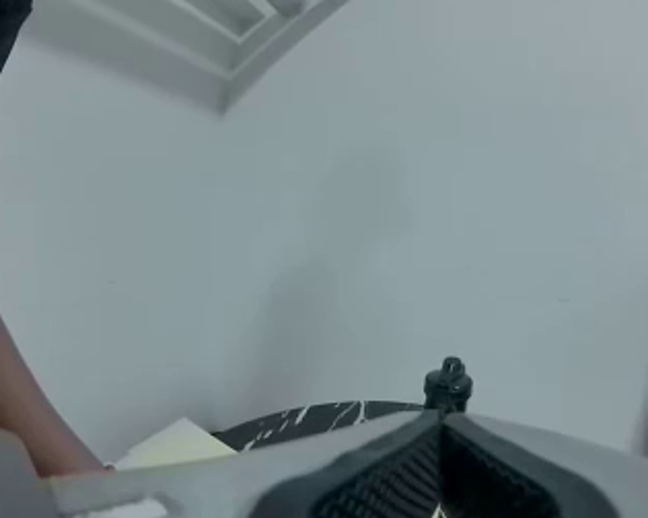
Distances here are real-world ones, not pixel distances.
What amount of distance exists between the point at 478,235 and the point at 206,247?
1.089 m

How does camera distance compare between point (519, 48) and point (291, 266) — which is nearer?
point (519, 48)

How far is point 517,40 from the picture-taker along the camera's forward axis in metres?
0.712

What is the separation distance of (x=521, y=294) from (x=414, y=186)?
460mm

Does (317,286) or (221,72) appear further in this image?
(221,72)

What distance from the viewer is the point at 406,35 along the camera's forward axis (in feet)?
2.948

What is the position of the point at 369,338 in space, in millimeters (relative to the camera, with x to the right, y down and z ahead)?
(139, 259, 999)

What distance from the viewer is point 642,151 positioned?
538mm

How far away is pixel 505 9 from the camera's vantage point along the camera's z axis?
722 millimetres

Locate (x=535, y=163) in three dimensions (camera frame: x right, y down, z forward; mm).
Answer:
(576, -282, 711)

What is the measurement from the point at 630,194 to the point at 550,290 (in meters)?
0.374

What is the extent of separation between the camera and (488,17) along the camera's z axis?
0.753 metres

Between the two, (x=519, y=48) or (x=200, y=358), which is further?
(x=200, y=358)

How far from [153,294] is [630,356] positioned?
1606 mm

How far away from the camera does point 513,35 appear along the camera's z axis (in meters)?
0.717

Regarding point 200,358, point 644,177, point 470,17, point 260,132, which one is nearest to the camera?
point 644,177

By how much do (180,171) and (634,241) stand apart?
5.133 feet

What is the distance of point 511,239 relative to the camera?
75.8 centimetres

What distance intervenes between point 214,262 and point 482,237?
105.4 centimetres

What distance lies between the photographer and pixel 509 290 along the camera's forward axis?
2.507 ft

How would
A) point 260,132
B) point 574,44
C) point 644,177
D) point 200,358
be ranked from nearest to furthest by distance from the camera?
point 644,177 → point 574,44 → point 260,132 → point 200,358

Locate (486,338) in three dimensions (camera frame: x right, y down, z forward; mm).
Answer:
(462, 238, 802)

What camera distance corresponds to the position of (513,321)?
2.494 feet
